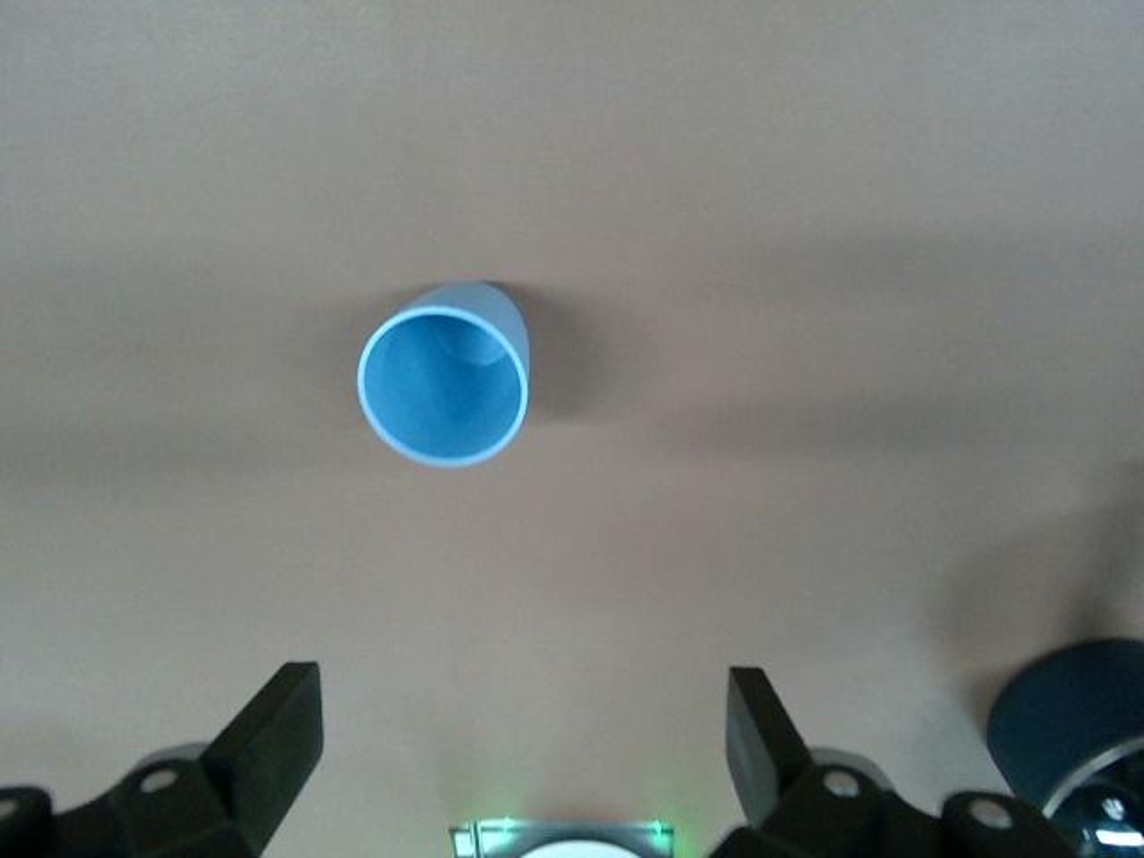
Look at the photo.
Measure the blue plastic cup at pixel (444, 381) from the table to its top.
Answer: The blue plastic cup at pixel (444, 381) rises 9.8 cm from the table.
